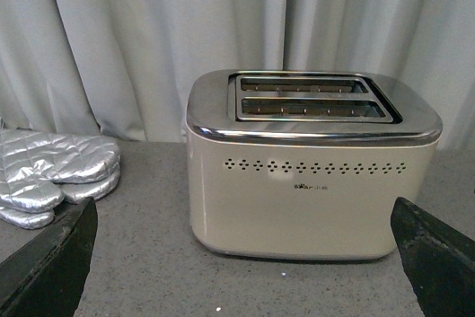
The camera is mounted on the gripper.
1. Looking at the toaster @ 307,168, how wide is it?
approx. 23.1 cm
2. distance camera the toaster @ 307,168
approx. 33.4 cm
